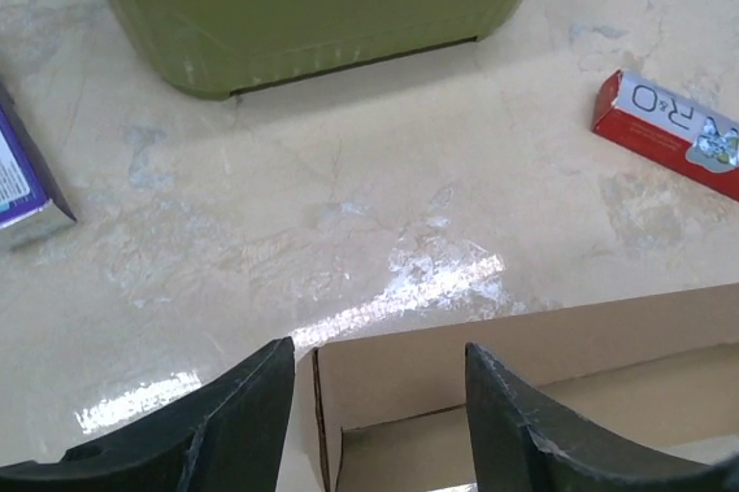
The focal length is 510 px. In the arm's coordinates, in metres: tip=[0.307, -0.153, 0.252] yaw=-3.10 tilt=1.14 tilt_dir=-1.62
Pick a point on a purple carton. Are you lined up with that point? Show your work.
Purple carton: at (24, 204)
Going straight down, the gripper lands at: (362, 364)
Offset right in the picture: about -0.204 m
Offset up in the picture: about 0.114 m
Picture right, in the arm's axes = (cos(yaw), sin(yaw)) = (cos(-3.10), sin(-3.10)) = (-0.999, -0.042)
Picture up, in the arm's axes = (-sin(yaw), cos(yaw)) = (0.042, -0.999)
Move = offset right * picture right + offset up * picture up = -0.204 * (-0.999, -0.042) + 0.114 * (0.042, -0.999) = (0.209, -0.105) m
Target = tip + move = (0.307, -0.153) + (0.209, -0.105) = (0.516, -0.258) m
Distance to move = sqrt(0.209^2 + (-0.105)^2) = 0.234 m
Lined up (within 0.02 m)? 0.234 >= 0.02, so no
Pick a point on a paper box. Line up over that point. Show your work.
Paper box: at (699, 364)
Going straight down, the gripper lands at: (362, 364)
Offset right in the picture: about 0.166 m
Offset up in the picture: about 0.005 m
Picture right, in the arm's axes = (cos(yaw), sin(yaw)) = (cos(-3.10), sin(-3.10)) = (-0.999, -0.042)
Picture up, in the arm's axes = (-sin(yaw), cos(yaw)) = (0.042, -0.999)
Move = offset right * picture right + offset up * picture up = 0.166 * (-0.999, -0.042) + 0.005 * (0.042, -0.999) = (-0.166, -0.012) m
Target = tip + move = (0.307, -0.153) + (-0.166, -0.012) = (0.141, -0.165) m
Distance to move = sqrt((-0.166)^2 + (-0.012)^2) = 0.166 m
Lined up before the move (within 0.02 m)? 0.166 >= 0.02, so no
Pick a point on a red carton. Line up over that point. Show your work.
Red carton: at (659, 123)
Going straight down, the gripper lands at: (362, 364)
Offset right in the picture: about 0.283 m
Offset up in the picture: about 0.234 m
Picture right, in the arm's axes = (cos(yaw), sin(yaw)) = (cos(-3.10), sin(-3.10)) = (-0.999, -0.042)
Picture up, in the arm's axes = (-sin(yaw), cos(yaw)) = (0.042, -0.999)
Move = offset right * picture right + offset up * picture up = 0.283 * (-0.999, -0.042) + 0.234 * (0.042, -0.999) = (-0.273, -0.246) m
Target = tip + move = (0.307, -0.153) + (-0.273, -0.246) = (0.034, -0.399) m
Distance to move = sqrt((-0.273)^2 + (-0.246)^2) = 0.367 m
Lined up before the move (within 0.02 m)? 0.367 >= 0.02, so no
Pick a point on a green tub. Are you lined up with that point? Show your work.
Green tub: at (225, 22)
Going straight down, the gripper lands at: (362, 364)
Offset right in the picture: about -0.080 m
Offset up in the picture: about 0.218 m
Picture right, in the arm's axes = (cos(yaw), sin(yaw)) = (cos(-3.10), sin(-3.10)) = (-0.999, -0.042)
Picture up, in the arm's axes = (-sin(yaw), cos(yaw)) = (0.042, -0.999)
Move = offset right * picture right + offset up * picture up = -0.080 * (-0.999, -0.042) + 0.218 * (0.042, -0.999) = (0.089, -0.214) m
Target = tip + move = (0.307, -0.153) + (0.089, -0.214) = (0.396, -0.367) m
Distance to move = sqrt(0.089^2 + (-0.214)^2) = 0.232 m
Lined up (within 0.02 m)? 0.232 >= 0.02, so no
